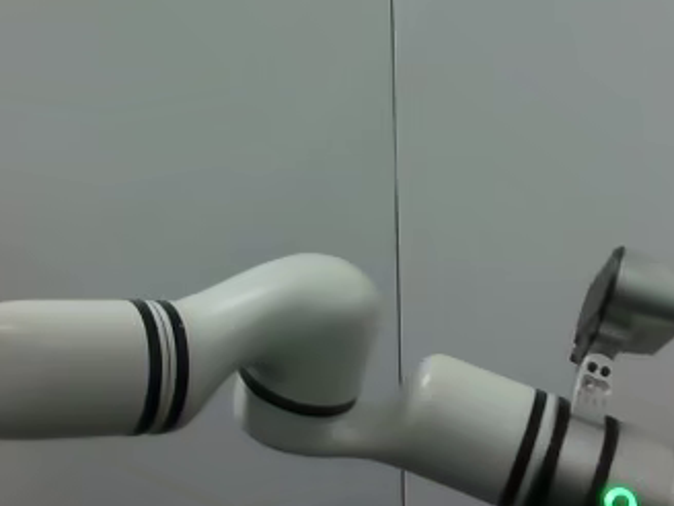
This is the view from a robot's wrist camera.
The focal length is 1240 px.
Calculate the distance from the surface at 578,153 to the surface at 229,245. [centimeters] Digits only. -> 23.8
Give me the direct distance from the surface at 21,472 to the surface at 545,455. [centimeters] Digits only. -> 33.0
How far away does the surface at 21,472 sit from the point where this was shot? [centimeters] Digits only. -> 74.2
